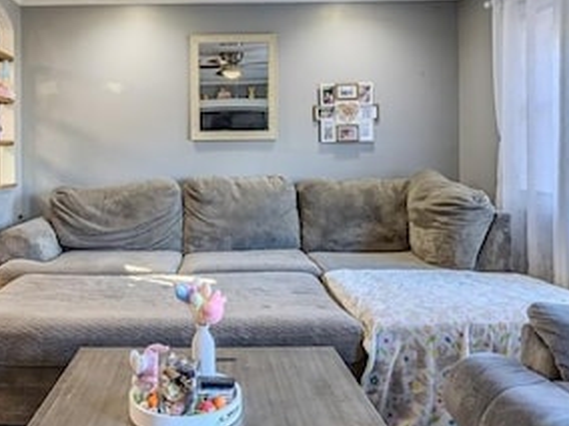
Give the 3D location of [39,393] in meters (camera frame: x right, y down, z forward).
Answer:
(-1.05, 0.76, 2.39)

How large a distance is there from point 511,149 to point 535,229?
0.54 meters

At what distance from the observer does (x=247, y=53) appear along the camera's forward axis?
4408mm

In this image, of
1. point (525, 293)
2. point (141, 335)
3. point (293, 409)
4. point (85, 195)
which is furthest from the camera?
point (85, 195)

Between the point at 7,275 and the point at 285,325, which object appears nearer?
the point at 285,325

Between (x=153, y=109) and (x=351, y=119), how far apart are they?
1558 millimetres

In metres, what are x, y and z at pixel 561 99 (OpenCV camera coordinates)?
(1.38, -0.59, 3.06)

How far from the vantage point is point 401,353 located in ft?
8.38

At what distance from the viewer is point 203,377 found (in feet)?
5.50

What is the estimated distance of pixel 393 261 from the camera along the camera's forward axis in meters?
3.78

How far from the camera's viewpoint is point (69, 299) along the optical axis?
8.87 feet

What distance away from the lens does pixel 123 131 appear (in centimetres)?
439

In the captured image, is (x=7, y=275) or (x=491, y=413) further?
(x=7, y=275)

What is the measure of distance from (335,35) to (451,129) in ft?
3.85

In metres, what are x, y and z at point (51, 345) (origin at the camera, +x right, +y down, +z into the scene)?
(-0.99, 0.55, 2.35)

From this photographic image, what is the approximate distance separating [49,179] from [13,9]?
134cm

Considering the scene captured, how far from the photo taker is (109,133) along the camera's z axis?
4374 millimetres

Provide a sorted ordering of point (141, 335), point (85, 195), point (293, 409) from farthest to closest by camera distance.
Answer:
point (85, 195) → point (141, 335) → point (293, 409)

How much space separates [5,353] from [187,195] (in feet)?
6.75

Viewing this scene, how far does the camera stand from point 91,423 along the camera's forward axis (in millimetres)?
1531

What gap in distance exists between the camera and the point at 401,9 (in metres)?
4.54

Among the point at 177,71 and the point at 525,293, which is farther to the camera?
the point at 177,71

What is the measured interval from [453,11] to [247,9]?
162 centimetres
